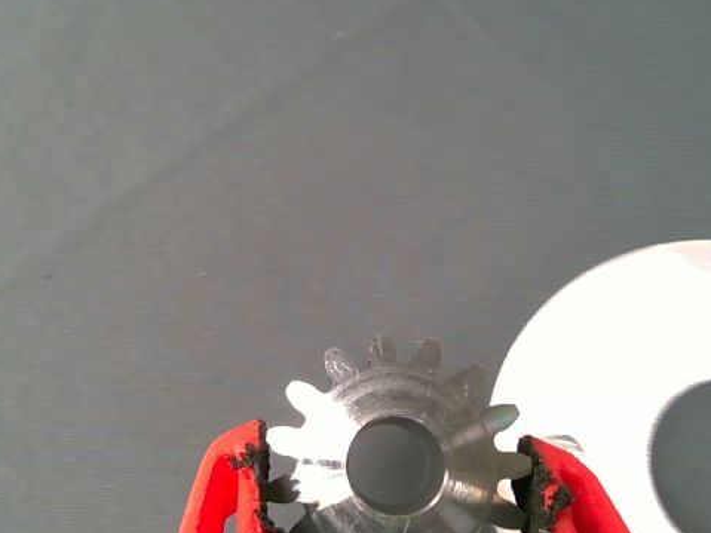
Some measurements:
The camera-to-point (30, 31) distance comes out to 23 cm.
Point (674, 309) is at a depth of 17 cm.
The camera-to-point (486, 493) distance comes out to 8 cm.
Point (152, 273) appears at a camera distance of 20 cm.
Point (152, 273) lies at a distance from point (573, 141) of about 15 cm.
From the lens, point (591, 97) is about 20 cm away.
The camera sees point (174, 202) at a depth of 20 cm.
